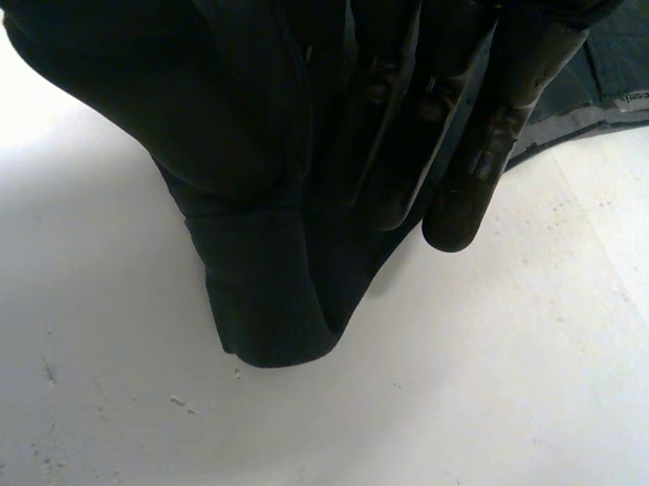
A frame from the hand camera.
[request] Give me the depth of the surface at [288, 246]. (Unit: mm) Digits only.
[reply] 100
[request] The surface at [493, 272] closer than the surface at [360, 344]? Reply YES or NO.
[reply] NO.
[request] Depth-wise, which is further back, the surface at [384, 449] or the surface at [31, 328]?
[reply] surface at [384, 449]
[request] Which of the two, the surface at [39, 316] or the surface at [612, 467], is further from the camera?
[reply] surface at [612, 467]
